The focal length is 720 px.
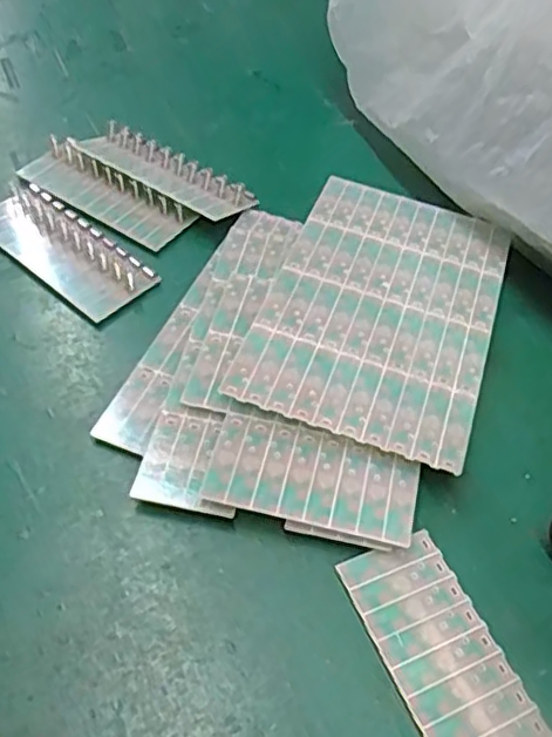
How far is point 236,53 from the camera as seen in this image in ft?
1.313

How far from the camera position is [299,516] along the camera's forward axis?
21.4 centimetres

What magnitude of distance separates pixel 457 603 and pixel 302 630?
46 millimetres

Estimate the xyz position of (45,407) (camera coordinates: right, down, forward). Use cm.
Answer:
(-7.8, 1.3, 24.5)

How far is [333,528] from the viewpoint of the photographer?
213 mm

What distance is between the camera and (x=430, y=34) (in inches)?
11.63

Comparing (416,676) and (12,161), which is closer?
(416,676)

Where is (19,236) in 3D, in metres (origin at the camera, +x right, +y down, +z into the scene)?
(-0.104, -0.054, 0.295)

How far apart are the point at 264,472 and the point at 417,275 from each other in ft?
0.341

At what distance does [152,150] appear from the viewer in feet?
1.066

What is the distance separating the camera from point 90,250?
0.945 feet

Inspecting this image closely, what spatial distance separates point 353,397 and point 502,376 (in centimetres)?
6.2

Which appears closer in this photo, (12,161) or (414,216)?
(414,216)

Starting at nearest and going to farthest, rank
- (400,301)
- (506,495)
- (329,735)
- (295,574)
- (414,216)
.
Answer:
(329,735)
(295,574)
(506,495)
(400,301)
(414,216)

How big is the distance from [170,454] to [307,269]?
0.294ft

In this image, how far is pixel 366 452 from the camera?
0.746ft

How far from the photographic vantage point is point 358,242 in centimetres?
28.5

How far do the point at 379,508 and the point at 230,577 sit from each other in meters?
0.049

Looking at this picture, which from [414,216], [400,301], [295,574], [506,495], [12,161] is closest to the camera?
[295,574]

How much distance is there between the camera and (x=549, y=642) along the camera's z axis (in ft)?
0.666

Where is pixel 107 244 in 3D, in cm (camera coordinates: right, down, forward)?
(-6.7, -4.9, 28.9)

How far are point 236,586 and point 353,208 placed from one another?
16.3cm

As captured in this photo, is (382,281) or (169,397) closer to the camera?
(169,397)
